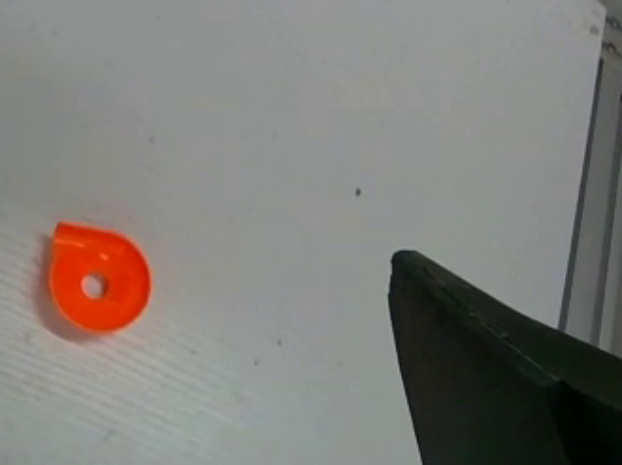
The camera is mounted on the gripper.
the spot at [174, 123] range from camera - 39.2 cm
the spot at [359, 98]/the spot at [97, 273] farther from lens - The spot at [359, 98]
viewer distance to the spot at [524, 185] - 51.9 cm
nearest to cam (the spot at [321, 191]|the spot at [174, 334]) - The spot at [174, 334]
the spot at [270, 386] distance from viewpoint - 38.3 cm
